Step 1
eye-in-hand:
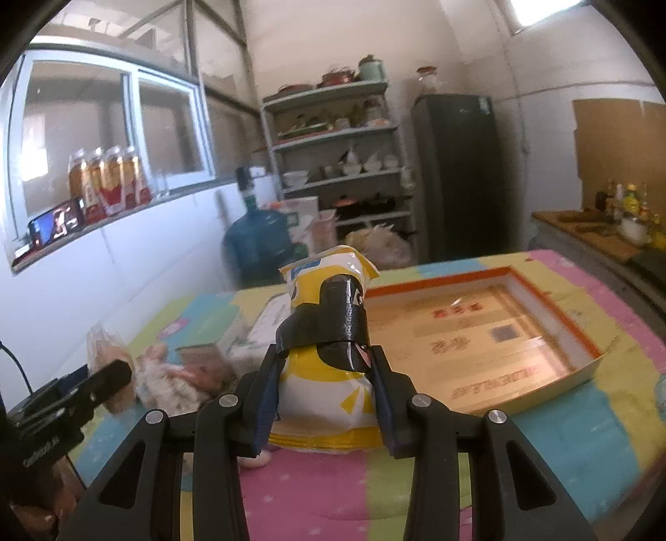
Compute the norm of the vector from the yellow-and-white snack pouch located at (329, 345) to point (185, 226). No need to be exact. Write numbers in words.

eighty-two centimetres

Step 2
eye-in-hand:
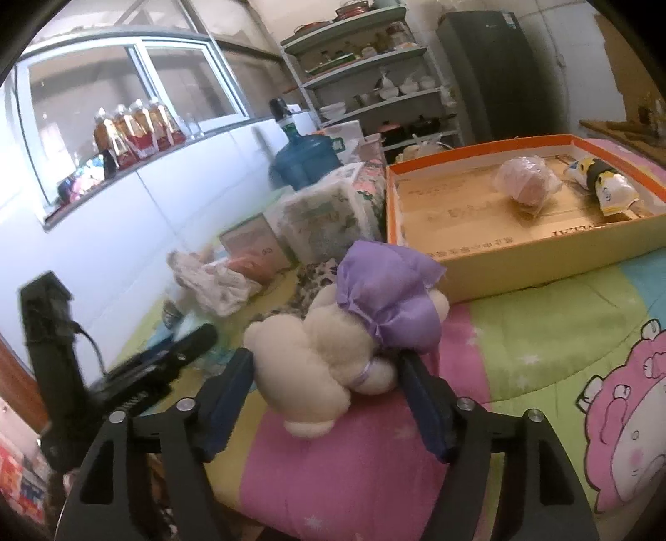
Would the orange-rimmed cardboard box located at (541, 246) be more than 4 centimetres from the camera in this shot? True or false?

true

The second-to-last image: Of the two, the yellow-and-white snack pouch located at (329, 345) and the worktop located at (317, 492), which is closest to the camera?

the yellow-and-white snack pouch

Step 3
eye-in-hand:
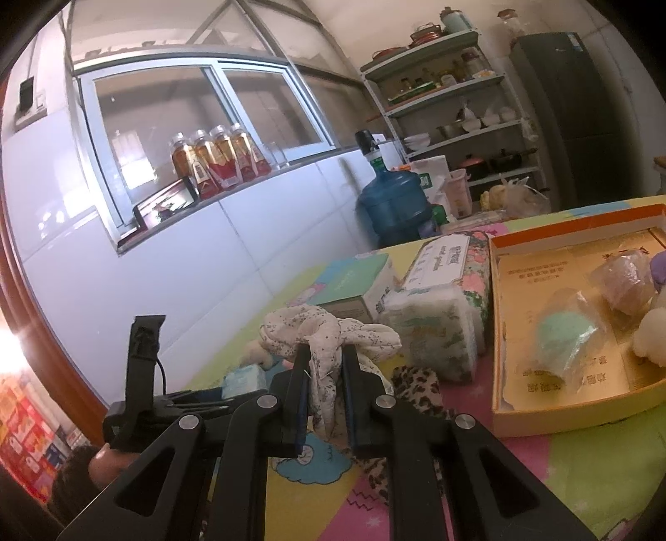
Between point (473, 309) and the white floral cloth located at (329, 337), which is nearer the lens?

the white floral cloth located at (329, 337)

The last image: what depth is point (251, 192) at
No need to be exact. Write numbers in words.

sixty-one centimetres

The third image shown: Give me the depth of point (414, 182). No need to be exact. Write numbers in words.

eighty-eight centimetres

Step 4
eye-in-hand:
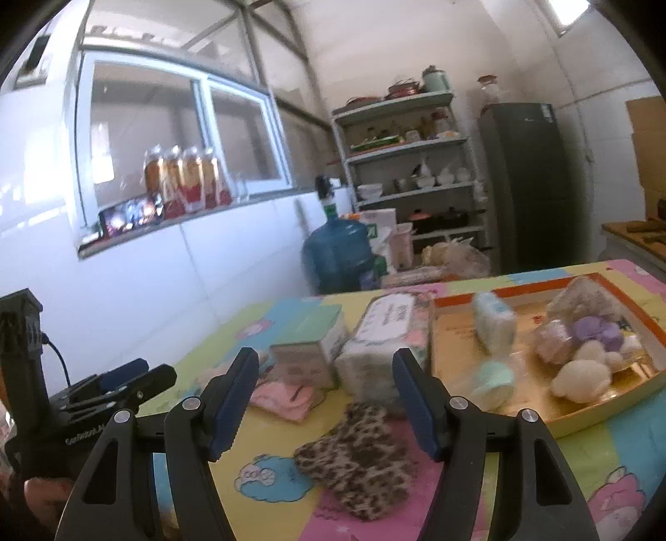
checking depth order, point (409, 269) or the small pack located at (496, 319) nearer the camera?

the small pack located at (496, 319)

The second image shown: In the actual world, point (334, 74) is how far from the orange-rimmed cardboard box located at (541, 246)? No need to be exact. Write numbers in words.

one hundred ninety-eight centimetres

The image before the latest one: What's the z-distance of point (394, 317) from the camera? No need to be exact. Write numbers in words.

seventeen centimetres

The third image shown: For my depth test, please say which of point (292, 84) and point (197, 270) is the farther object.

point (292, 84)

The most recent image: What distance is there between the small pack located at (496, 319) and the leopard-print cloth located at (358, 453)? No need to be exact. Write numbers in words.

eighteen centimetres

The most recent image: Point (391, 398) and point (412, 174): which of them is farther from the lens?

point (412, 174)

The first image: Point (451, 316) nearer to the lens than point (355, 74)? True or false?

true

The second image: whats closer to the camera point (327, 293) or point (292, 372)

point (292, 372)

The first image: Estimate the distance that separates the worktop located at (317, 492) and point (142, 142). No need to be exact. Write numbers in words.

ninety-eight centimetres

